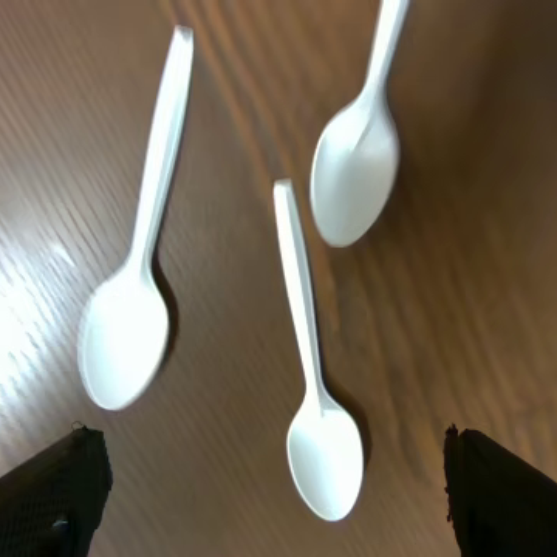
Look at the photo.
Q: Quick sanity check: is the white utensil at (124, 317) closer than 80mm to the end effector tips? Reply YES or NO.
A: NO
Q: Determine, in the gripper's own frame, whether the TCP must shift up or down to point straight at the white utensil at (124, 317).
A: down
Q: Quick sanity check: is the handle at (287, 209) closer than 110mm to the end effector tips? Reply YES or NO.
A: NO
